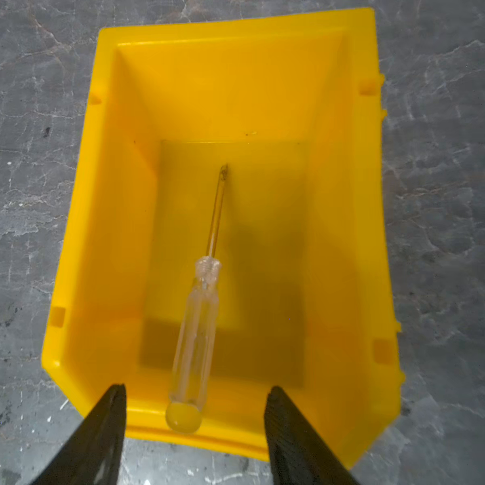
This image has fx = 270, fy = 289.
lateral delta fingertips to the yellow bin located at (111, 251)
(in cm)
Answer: About 5 cm to the left.
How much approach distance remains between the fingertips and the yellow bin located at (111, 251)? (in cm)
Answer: Roughly 5 cm.
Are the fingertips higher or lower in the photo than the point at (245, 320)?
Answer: The fingertips are lower in the photo.
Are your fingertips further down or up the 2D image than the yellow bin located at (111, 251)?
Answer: The fingertips are further down in the 2D image.
